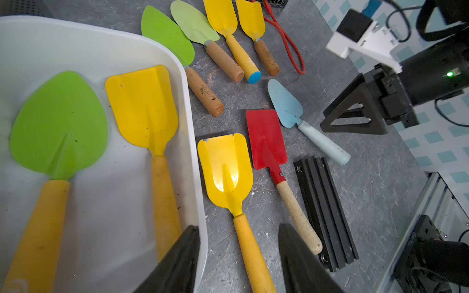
Find the depth of the red shovel at <265, 138>.
a: 0.273 m b: 1.228 m c: 0.743 m d: 0.450 m
a
Relative to the hand, does the red shovel at <265, 138> fall on the left or right?
a: right b: left
a
